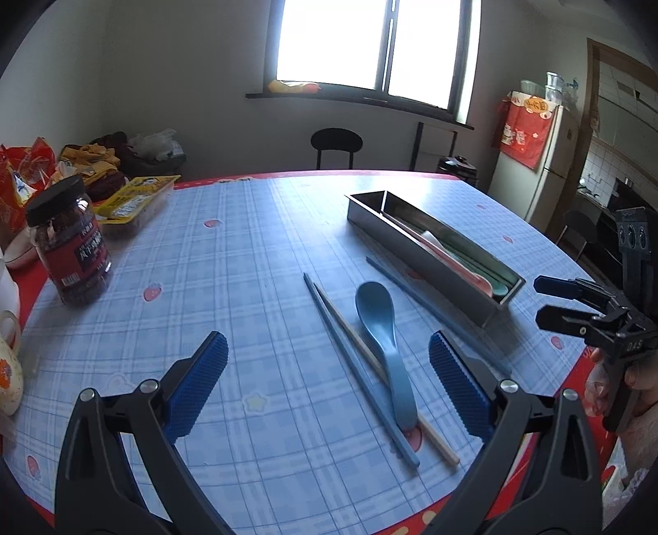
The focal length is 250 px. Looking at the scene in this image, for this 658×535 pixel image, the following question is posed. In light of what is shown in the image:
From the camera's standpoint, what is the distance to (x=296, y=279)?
0.28 meters

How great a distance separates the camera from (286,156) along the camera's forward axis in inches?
47.93

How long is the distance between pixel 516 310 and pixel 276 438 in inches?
12.63

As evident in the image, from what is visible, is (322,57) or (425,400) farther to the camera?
(322,57)

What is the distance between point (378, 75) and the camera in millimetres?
1212

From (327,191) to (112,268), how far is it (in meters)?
0.41

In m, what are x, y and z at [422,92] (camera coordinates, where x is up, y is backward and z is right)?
(1.184, -1.373, 0.650)

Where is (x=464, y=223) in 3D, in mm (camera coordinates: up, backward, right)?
(83, -460, 275)

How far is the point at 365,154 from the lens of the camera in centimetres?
137.6

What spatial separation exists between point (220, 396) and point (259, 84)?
1267 mm

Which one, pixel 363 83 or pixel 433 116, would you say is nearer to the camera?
pixel 363 83

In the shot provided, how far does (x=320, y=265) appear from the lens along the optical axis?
307 millimetres

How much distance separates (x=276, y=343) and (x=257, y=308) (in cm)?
4.7

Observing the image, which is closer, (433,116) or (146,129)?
(146,129)

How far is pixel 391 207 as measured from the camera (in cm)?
43.1

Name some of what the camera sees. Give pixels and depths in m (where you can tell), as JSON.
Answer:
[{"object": "cup", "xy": [8, 371]}, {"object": "blue spoon", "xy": [385, 333], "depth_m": 0.218}, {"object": "long metal utensil box", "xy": [370, 222], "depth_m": 0.362}, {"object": "black chair", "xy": [335, 146], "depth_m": 1.115}, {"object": "blue chopstick", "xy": [358, 366], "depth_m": 0.196}, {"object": "fridge", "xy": [547, 165]}]

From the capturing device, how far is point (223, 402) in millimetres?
161

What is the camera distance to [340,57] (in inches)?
42.76
